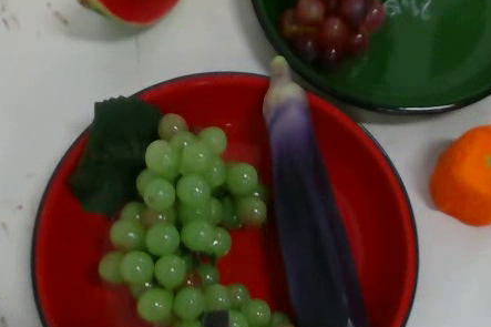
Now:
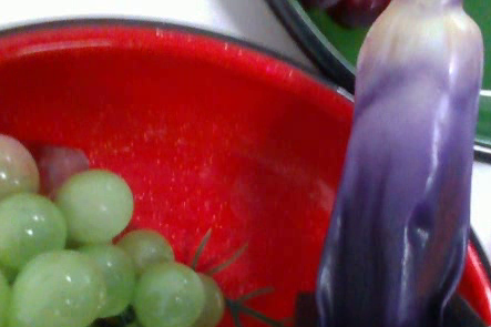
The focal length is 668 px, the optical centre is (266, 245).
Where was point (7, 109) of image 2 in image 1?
[171, 114]
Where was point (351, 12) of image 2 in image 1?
[324, 62]
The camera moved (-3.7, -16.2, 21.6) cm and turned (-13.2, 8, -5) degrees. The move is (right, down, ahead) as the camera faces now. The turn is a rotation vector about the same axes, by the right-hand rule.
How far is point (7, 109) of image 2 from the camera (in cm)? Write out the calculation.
Match in image 1: (171, 114)
Lens distortion: small
Corrected for the turn = (171, 114) rotated by (13.2, -8, 5) degrees = (82, -77)
Disparity in y = -77 - 109 = -186 px
Pixels from centre = -77 - 245 = -322 px
Depth = (focal length * move down - pixels from centre * move ahead) / disparity = (668 * (-16.2) - (-322) * 21.6) / (-186) = (-10821.6 - (-6955.2)) / (-186) = -3866.4 / (-186) = 20.8 cm
